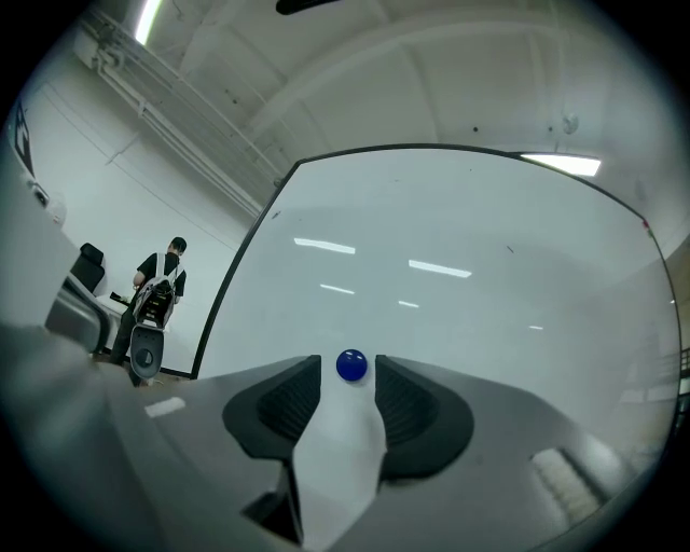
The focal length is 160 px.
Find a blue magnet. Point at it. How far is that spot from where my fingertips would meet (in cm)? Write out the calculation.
Where the fingertips would meet: at (335, 352), depth: about 10.7 cm
Blue magnet: at (352, 366), depth: about 13.9 cm
Forward = object depth - fingertip depth = 13.9 - 10.7 = 3.2 cm
Right of the fingertips: about 1.3 cm
Down from the fingertips: about 3.0 cm
Total distance = sqrt(forward^2 + right^2 + down^2) = sqrt(3.2^2 + 1.3^2 + 3.0^2) = 4.6 cm
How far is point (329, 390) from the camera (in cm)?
13.8
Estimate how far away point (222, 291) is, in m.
0.241
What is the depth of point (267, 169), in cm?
185.5
